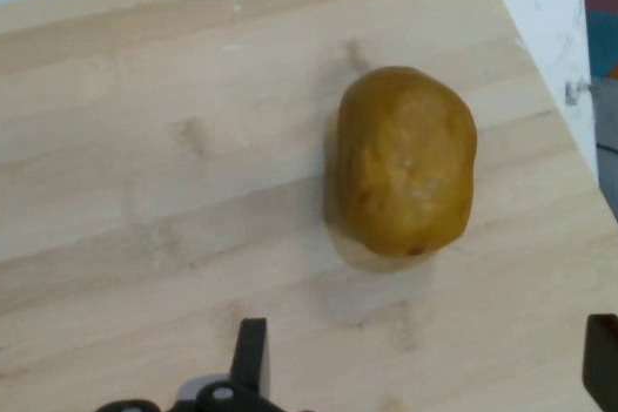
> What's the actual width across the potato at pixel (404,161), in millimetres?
63
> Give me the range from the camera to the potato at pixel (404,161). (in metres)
0.302
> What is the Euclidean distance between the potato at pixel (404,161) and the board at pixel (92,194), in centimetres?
14.9
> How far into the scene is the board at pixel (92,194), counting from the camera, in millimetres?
341
